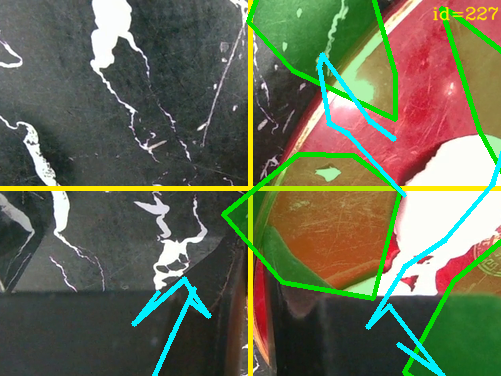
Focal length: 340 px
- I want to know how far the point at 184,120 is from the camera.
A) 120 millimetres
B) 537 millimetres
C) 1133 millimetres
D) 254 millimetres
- A)
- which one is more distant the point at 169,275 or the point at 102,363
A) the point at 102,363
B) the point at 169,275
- B)
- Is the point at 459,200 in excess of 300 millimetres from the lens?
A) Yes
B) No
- B)
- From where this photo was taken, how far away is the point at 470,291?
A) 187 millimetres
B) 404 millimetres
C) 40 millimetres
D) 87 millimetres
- A)
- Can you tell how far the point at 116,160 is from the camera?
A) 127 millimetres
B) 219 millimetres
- A)
